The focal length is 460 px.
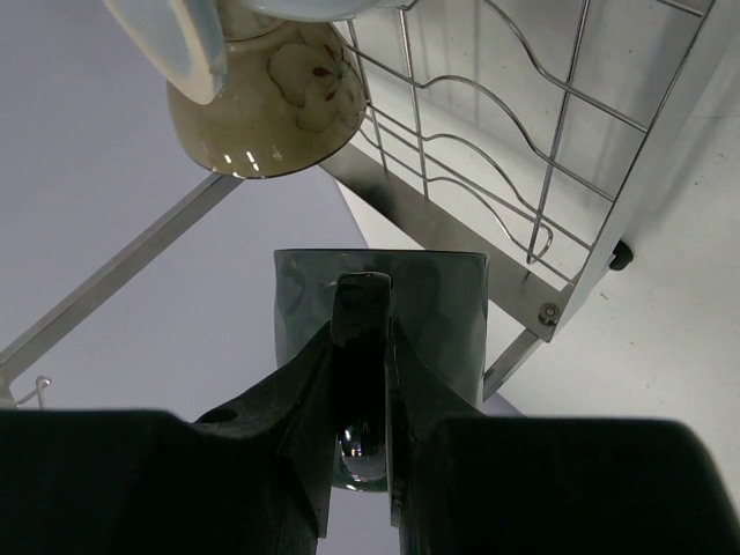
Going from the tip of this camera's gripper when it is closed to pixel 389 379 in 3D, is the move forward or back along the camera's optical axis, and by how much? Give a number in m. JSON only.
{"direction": "back", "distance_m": 0.055}

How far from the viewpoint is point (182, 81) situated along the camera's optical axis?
0.095m

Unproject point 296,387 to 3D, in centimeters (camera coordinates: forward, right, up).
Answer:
(8.9, -1.6, -2.2)

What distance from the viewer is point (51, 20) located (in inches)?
13.59

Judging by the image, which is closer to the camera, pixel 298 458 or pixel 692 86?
pixel 298 458

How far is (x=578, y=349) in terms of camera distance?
422 millimetres

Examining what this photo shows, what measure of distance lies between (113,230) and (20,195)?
0.087 metres

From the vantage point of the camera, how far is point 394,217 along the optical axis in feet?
1.002

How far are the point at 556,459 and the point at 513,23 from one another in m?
0.229

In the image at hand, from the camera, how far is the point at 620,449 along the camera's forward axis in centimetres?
3.2

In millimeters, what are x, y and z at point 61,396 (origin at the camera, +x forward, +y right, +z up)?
(535, -378, -144)

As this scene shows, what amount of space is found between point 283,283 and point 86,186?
1.203ft

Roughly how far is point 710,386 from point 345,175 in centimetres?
28.9

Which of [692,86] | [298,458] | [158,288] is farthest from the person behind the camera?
[158,288]

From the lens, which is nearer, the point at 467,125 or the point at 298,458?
the point at 298,458

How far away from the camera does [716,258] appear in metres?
0.222

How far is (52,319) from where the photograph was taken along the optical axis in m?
0.333

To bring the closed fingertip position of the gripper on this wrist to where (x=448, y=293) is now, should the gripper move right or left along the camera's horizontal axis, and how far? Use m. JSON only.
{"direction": "right", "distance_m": 0.029}

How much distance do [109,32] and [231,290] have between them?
0.339 m

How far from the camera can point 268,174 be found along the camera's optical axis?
238mm

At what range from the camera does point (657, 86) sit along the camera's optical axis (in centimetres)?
18.1

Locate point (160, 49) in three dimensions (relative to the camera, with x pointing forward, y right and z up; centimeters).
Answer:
(9.4, -4.6, 4.7)

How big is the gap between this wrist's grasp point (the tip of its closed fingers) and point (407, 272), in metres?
0.025

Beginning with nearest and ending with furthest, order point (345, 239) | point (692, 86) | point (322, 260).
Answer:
point (692, 86) → point (322, 260) → point (345, 239)

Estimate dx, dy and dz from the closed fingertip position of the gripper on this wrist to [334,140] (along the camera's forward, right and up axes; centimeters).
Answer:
(9.4, -1.8, 9.0)

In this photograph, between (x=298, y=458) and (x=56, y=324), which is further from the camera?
(x=56, y=324)

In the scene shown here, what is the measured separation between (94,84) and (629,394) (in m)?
0.544
